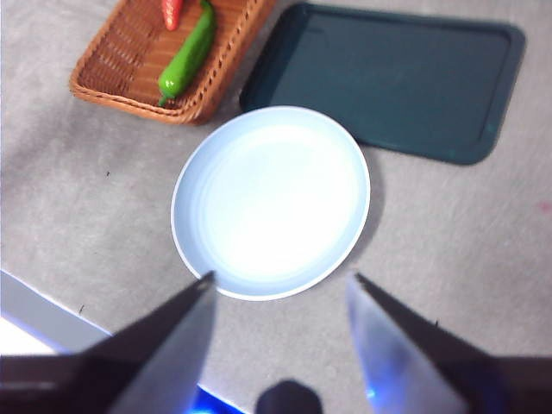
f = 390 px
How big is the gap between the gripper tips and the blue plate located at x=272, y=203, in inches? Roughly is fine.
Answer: ~11 inches
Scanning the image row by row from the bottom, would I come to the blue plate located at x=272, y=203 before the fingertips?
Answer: no
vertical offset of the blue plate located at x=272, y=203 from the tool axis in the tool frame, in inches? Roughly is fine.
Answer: down 3 inches
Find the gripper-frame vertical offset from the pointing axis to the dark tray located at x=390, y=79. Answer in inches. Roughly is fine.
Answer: up 2 inches
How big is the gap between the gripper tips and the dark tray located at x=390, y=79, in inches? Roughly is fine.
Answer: ~13 inches
